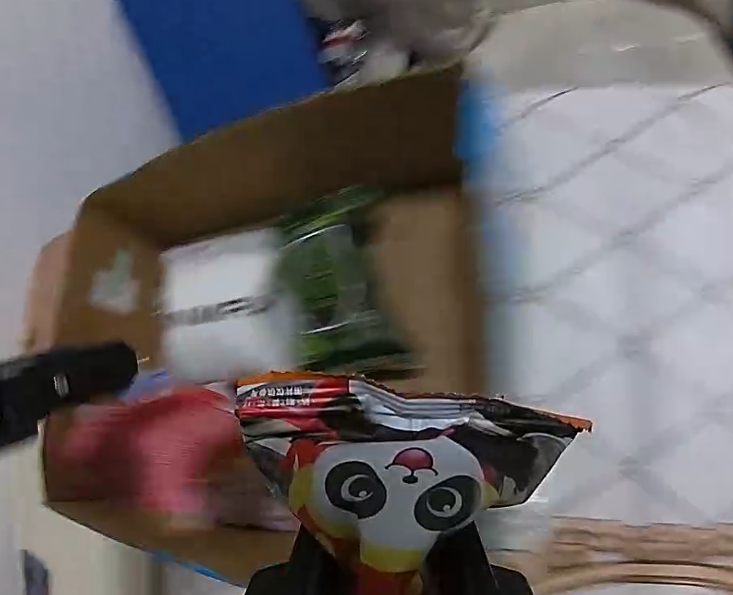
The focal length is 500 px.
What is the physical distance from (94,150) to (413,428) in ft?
2.716

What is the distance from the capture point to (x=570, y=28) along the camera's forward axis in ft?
2.277

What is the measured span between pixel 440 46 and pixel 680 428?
0.732 metres

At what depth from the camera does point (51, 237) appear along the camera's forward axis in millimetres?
653

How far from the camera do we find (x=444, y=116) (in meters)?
0.273

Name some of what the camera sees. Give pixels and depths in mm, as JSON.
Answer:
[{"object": "blue panel", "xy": [218, 23], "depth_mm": 759}, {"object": "panda snack bag", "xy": [400, 481], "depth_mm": 87}]

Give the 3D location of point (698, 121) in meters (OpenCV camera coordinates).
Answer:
(0.231, -0.140, 0.289)

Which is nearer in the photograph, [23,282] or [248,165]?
[248,165]

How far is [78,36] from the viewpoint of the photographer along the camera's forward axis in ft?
2.204

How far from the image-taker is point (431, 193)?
0.334m

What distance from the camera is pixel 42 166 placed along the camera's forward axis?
63.7 cm

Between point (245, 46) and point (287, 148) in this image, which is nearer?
point (287, 148)

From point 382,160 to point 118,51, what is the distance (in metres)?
0.731

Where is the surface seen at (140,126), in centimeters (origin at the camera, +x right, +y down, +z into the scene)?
(-40.1, -32.4, 80.6)

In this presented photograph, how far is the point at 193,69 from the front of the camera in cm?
81.3

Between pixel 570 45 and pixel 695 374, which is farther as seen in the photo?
pixel 570 45

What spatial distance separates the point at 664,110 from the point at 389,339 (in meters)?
0.262

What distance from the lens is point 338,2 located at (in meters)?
0.852
